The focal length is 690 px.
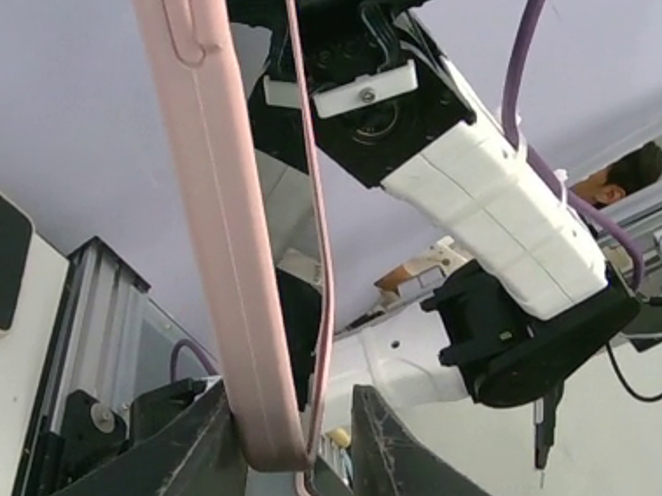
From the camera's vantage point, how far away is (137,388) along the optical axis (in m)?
0.71

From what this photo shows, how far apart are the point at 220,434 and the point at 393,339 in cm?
38.0

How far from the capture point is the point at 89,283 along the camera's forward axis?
28.30 inches

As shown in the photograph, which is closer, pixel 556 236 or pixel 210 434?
pixel 210 434

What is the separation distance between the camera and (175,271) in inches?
32.20

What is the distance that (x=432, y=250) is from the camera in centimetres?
89.9

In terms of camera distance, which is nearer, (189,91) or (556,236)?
(189,91)

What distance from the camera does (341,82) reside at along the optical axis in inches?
10.56

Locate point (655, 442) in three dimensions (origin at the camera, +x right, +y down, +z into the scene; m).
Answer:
(1.091, 0.652, 2.252)

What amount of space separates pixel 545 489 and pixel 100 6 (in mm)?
2209

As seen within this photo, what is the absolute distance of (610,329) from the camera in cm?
43.1

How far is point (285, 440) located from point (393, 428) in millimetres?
21

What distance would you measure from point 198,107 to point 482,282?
0.40 m

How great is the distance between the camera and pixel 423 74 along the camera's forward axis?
0.921 feet

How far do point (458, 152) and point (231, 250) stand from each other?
0.23 m

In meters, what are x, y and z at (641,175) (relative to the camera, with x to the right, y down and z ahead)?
(0.680, -0.157, 1.528)

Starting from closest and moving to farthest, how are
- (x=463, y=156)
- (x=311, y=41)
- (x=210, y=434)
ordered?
(x=210, y=434) < (x=311, y=41) < (x=463, y=156)

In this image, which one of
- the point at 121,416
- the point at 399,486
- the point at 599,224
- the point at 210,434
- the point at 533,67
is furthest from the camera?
the point at 533,67

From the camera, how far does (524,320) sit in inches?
17.49

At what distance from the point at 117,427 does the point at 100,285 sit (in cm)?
17.8

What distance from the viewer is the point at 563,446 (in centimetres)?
238.4

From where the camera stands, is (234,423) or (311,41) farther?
(311,41)

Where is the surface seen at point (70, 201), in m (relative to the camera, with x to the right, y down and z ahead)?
(-0.276, -0.048, 0.730)
